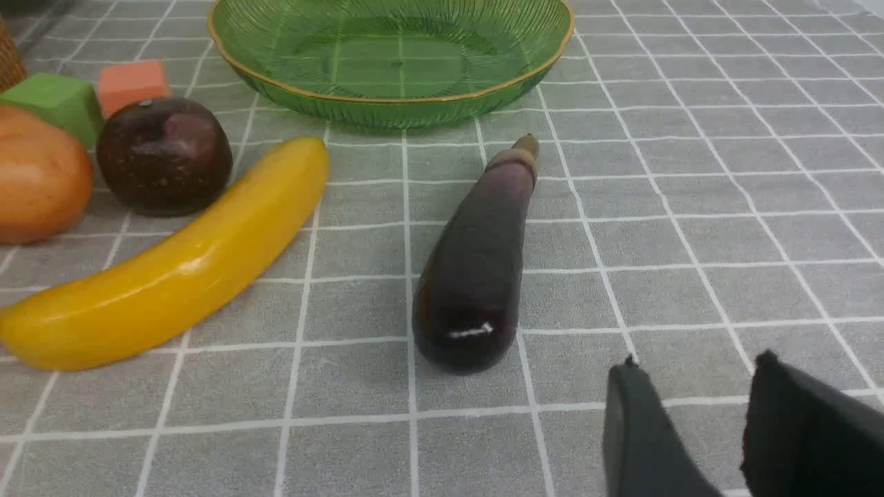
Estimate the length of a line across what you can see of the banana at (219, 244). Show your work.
Physical span ≈ 15.5 cm
Opposite edges: (23, 361), (326, 181)
Span in the image = √((326 − 23)² + (361 − 181)²) = 352 px
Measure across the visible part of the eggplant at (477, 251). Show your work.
Physical span ≈ 3.7 cm
Opposite edges: (434, 246), (522, 257)
Span in the image = √((522 − 434)² + (257 − 246)²) = 89 px
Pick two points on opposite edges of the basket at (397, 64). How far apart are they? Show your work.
Physical span ≈ 19.6 cm
Opposite edges: (230, 64), (552, 64)
Span in the image = 552 − 230 = 322 px
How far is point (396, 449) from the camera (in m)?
0.235
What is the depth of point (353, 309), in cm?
28.7
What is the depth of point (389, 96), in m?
0.419
